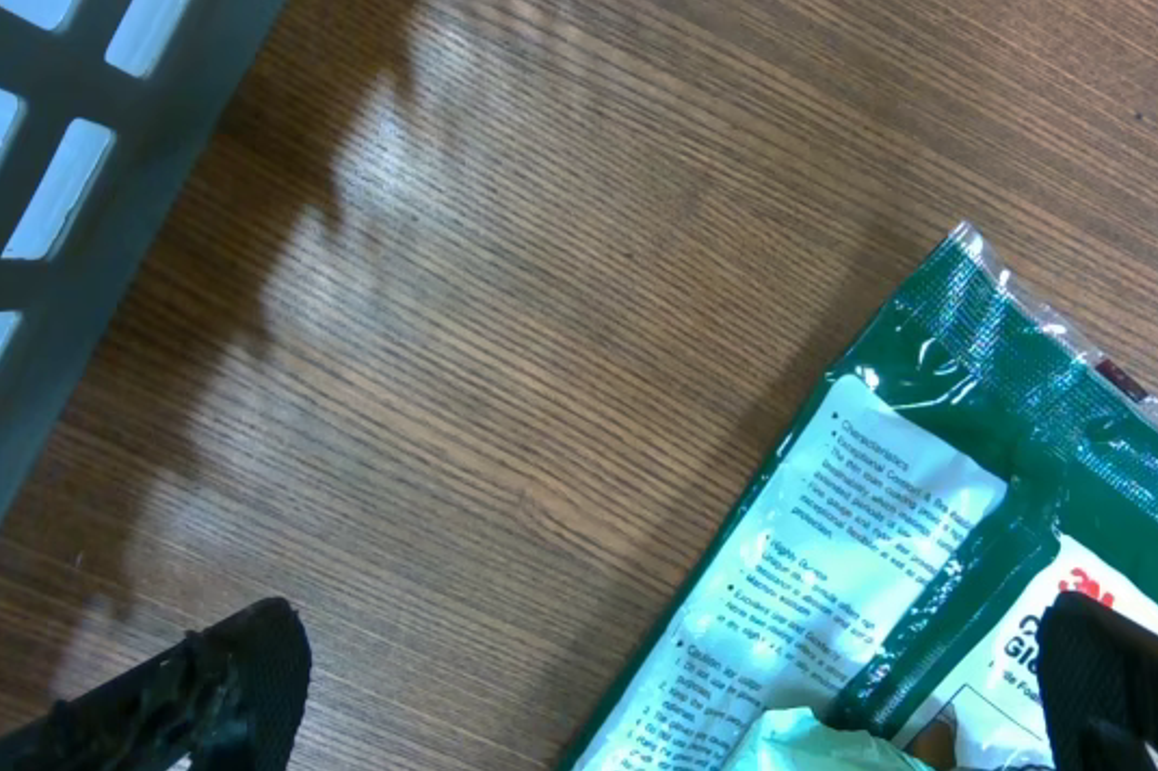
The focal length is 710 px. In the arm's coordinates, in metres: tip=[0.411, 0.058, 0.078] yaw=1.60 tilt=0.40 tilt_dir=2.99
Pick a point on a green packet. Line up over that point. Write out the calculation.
Green packet: at (981, 481)
Spot straight below the gripper: (642, 496)
Gap right in the picture ≈ 0.086 m
Gap up in the picture ≈ 0.005 m
Picture right, in the arm's axes = (cos(yaw), sin(yaw)) = (cos(1.60), sin(1.60)) = (-0.029, 1.000)
Picture up, in the arm's axes = (-sin(yaw), cos(yaw)) = (-1.000, -0.029)
Move = gap right × picture right + gap up × picture up = 0.086 × (-0.029, 1.000) + 0.005 × (-1.000, -0.029) = (-0.007, 0.086) m
Target = tip + move = (0.411, 0.058) + (-0.007, 0.086) = (0.404, 0.144) m
Distance to move = √((-0.007)² + 0.086²) = 0.086 m
Lined up before the move (within 0.02 m)? 0.086 ≥ 0.02, so no
